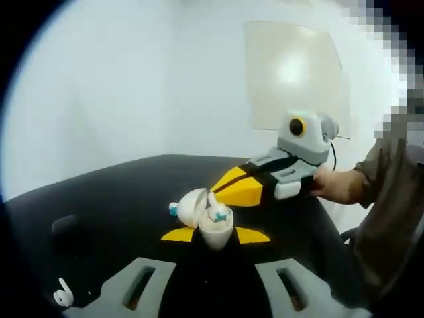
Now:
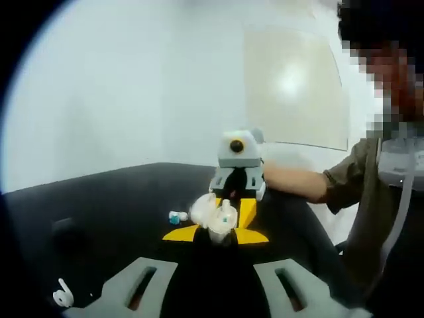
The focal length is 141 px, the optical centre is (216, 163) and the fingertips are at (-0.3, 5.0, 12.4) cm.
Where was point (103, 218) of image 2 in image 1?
[102, 215]
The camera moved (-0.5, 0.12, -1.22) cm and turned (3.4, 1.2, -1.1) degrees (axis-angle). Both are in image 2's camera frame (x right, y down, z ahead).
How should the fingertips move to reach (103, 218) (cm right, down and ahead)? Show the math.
Same point in image 1: (102, 215)
Lens distortion: too large to triangulate
Depth by eye ≈ 15.1 cm
Right of the camera ≈ -17.5 cm
Down from the camera ≈ 8.5 cm
From the fingertips = (right, down, depth) - fingertips = (-17.5, 8.5, 15.1) - (-0.3, 5.0, 12.4) = (-17.2, 3.5, 2.7) cm
Would closing now pinch that exact spot? no
